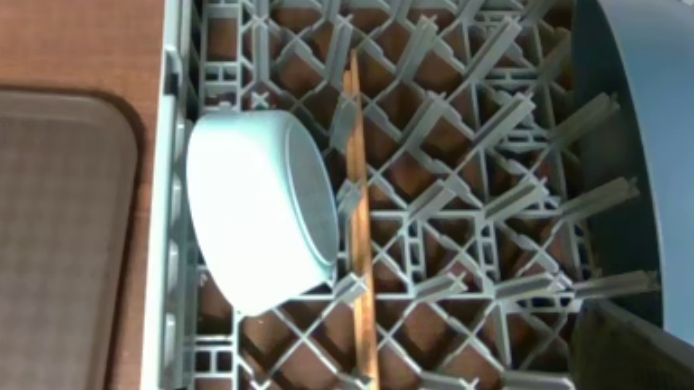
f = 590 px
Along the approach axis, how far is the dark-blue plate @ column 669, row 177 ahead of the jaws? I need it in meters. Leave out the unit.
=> 0.124
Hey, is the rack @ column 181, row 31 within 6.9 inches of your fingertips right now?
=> no
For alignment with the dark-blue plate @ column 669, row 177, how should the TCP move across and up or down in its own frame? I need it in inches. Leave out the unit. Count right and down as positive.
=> 5.9, 1.4
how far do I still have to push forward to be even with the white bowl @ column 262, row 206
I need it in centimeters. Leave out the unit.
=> 18.1
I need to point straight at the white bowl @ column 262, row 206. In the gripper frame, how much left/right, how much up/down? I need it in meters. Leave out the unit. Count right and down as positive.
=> -0.006, 0.082
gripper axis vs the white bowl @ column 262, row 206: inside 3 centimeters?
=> no
